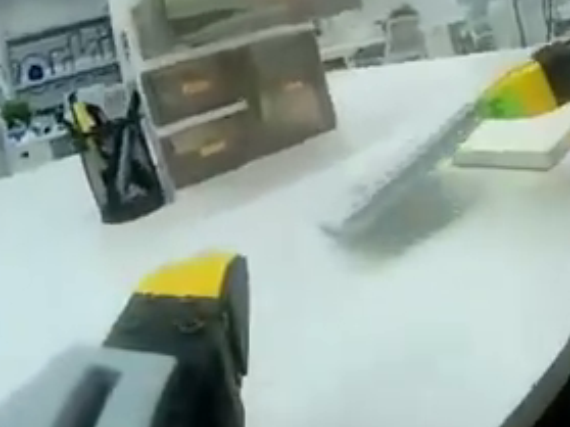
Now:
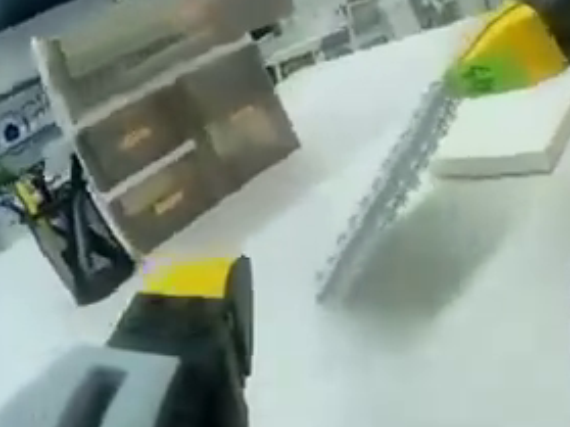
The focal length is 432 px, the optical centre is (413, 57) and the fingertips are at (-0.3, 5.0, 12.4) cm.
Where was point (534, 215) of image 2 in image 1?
[527, 200]
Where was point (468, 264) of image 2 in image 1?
[468, 227]
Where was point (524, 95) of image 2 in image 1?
[525, 121]
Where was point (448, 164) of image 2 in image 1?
[464, 156]
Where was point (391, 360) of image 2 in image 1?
[390, 295]
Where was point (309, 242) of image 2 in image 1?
[329, 203]
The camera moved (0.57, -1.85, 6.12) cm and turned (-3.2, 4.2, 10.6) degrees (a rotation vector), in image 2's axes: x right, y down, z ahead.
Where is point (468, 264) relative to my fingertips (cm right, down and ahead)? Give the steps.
In image 1: (468, 227)
Lens distortion: too large to triangulate
Depth by eye ≈ 18.4 cm
Right of the camera ≈ 2.6 cm
Down from the camera ≈ 9.7 cm
From the fingertips = (right, down, depth) − fingertips = (2.6, 9.7, 18.4) − (-0.3, 5.0, 12.4) = (2.9, 4.7, 6.0) cm
Between the fingers? no
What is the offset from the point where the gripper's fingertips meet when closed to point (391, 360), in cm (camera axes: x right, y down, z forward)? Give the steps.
In image 1: (390, 295)
Lens distortion: too large to triangulate
Depth by eye ≈ 14.1 cm
Right of the camera ≈ -0.9 cm
Down from the camera ≈ 12.1 cm
From the fingertips = (right, down, depth) − fingertips = (-0.9, 12.1, 14.1) − (-0.3, 5.0, 12.4) = (-0.6, 7.1, 1.7) cm
Between the fingers? no
